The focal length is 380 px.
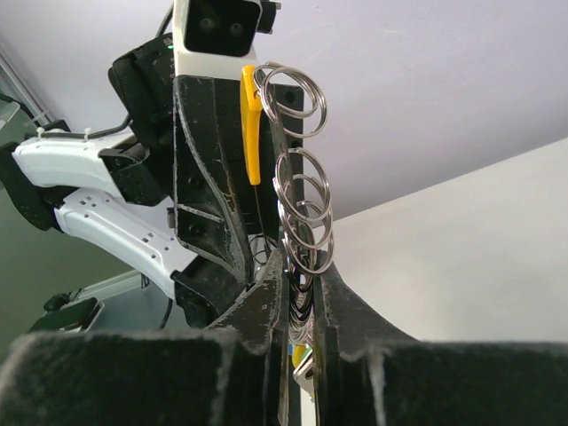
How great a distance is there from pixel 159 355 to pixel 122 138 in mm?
412

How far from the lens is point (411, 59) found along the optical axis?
64.9cm

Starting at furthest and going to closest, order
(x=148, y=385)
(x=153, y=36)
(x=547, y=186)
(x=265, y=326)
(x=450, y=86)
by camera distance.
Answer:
(x=450, y=86) → (x=153, y=36) → (x=547, y=186) → (x=265, y=326) → (x=148, y=385)

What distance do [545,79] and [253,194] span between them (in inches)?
27.13

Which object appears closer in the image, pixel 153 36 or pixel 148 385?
pixel 148 385

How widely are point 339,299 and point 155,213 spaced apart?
494mm

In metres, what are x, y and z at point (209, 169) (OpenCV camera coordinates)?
(-0.040, -0.024, 0.213)

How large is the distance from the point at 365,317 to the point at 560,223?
0.54m

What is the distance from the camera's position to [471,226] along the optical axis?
1.829 feet

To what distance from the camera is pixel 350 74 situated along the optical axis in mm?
663

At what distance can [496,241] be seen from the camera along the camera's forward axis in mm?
512

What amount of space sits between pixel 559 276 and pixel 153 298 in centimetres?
68.1

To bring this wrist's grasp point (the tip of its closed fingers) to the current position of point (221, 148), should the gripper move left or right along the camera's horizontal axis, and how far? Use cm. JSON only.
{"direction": "left", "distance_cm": 4.3}

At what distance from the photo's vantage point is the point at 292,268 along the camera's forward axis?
0.12 meters

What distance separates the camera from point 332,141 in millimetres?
722

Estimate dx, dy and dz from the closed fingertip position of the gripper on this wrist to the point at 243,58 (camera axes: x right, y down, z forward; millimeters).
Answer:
(-33, -117, 99)

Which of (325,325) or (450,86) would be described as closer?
(325,325)

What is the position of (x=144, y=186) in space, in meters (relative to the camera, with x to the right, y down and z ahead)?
(-0.128, -0.024, 0.358)

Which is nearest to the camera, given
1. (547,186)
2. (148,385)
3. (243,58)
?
(148,385)

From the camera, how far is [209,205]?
0.23 m

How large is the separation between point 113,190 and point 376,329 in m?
0.38

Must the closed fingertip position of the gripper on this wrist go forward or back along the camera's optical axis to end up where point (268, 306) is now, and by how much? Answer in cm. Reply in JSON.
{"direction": "back", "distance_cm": 6.0}

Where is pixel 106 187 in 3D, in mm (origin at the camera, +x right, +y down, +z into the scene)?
(-182, -26, 404)

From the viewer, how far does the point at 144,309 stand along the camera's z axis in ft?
2.46

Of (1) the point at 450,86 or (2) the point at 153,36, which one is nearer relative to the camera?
(2) the point at 153,36

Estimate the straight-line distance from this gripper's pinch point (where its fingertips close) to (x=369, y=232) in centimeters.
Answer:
52.1

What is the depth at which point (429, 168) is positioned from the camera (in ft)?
2.44
